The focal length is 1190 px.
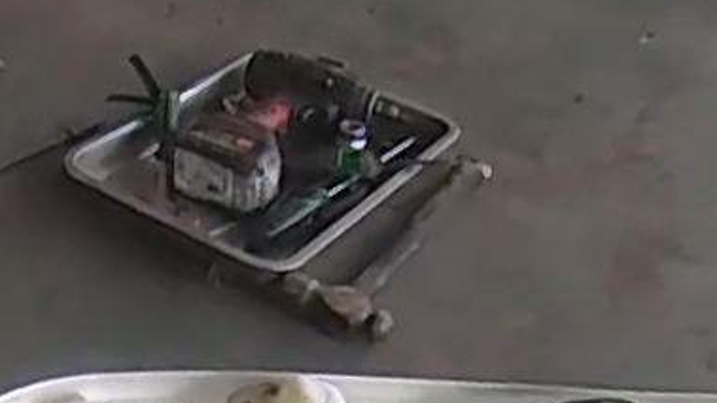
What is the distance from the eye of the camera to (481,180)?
4.326ft

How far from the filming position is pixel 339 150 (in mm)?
1261

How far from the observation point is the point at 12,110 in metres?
1.275

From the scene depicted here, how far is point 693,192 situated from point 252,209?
490 millimetres

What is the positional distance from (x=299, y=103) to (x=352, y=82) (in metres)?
0.070

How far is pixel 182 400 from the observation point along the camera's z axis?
37.2cm

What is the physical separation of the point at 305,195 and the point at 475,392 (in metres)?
0.786

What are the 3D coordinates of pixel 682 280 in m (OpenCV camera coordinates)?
(0.322, 0.082, 1.257)

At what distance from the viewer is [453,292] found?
49.95 inches

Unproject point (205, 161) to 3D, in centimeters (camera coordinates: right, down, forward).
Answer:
(-15.1, -3.9, 116.4)

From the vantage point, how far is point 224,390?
373 millimetres

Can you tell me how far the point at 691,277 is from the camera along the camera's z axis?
1257 mm

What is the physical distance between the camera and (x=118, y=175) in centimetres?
120.3

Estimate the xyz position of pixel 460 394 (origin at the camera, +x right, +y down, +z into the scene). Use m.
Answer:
(0.033, 0.064, 0.399)

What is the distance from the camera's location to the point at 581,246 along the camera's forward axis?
126.2 centimetres

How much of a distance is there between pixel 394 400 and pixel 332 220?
78.9cm
